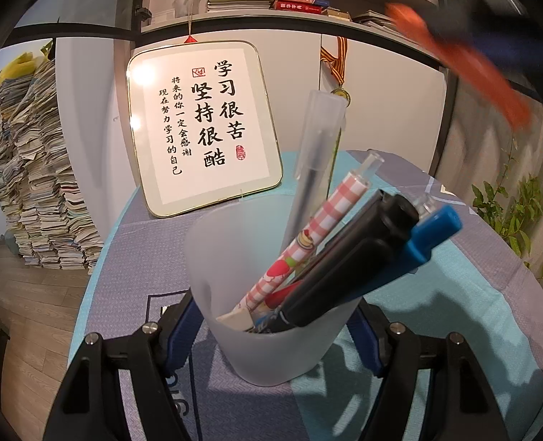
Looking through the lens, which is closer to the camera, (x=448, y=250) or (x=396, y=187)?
(x=448, y=250)

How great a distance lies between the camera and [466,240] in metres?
0.22

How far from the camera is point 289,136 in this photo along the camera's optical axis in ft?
2.02

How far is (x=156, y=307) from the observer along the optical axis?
0.517ft

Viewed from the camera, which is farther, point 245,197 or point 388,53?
point 388,53

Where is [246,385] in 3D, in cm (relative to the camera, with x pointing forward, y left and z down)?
(11.2, 1.7, 10.6)

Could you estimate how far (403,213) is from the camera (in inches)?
1.66

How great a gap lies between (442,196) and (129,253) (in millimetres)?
497

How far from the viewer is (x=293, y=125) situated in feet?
1.95

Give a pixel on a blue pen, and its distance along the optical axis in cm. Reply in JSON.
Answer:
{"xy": [430, 233], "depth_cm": 3.9}

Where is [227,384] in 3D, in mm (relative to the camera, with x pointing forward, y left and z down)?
(112, 29, 106)

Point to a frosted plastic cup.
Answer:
[240, 272]

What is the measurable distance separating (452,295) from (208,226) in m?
0.23

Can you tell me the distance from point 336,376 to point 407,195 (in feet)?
0.99

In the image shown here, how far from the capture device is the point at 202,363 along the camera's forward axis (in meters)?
0.12

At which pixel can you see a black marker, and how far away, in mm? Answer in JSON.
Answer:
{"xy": [351, 265], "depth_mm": 51}

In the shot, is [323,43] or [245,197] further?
[323,43]

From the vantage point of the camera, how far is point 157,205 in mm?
251

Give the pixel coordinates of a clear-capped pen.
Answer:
(315, 150)

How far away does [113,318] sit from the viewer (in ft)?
0.46

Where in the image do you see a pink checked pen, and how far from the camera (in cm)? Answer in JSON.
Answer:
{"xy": [311, 240], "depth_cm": 7.9}

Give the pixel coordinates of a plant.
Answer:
(514, 223)

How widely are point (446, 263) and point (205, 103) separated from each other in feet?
1.18
